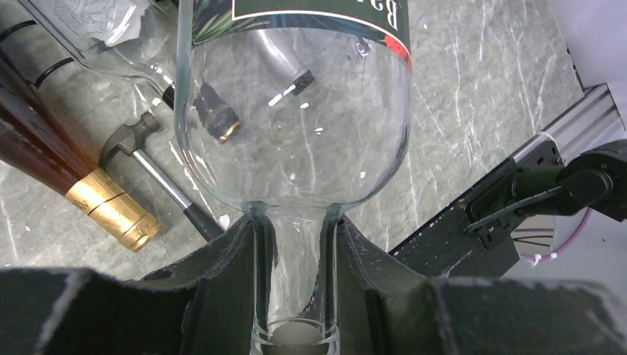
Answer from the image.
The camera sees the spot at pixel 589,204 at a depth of 33 cm.
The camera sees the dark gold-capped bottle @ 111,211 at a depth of 22 cm.
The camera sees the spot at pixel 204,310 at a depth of 6 cm.
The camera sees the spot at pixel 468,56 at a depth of 43 cm.
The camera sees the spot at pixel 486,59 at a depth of 44 cm.
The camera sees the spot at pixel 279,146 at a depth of 10 cm.
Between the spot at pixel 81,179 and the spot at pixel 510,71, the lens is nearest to the spot at pixel 81,179.
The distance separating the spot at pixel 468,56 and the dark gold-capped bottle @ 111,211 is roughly 45 cm.
